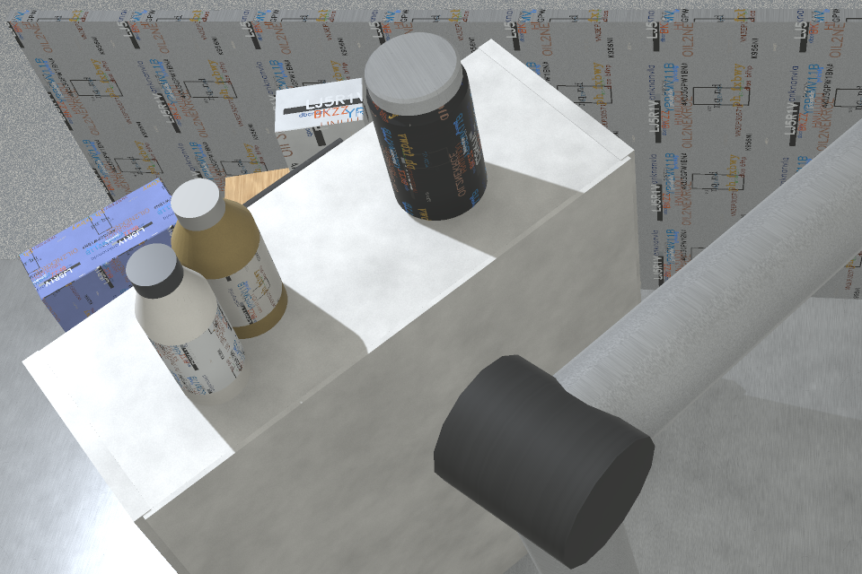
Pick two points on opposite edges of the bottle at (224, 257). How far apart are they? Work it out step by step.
True span ≈ 4.3 cm
Edges: (203, 274), (259, 231)
Span in the image = √((259 - 203)² + (274 - 231)²) = 71 px
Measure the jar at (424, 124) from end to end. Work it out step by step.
True span ≈ 12.9 cm
Edges: (406, 34), (443, 219)
Span in the image = √((443 - 406)² + (219 - 34)²) = 189 px
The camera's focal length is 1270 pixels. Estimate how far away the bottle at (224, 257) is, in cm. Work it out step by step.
Depth = focal length × true span / span in the image = 1270 × 4.3 / 71 = 76.9 cm
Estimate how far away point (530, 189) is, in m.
0.870
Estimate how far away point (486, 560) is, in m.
1.149
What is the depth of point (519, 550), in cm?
118.5
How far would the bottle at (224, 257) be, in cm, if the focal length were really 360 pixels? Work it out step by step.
Depth = focal length × true span / span in the image = 360 × 4.3 / 71 = 21.8 cm
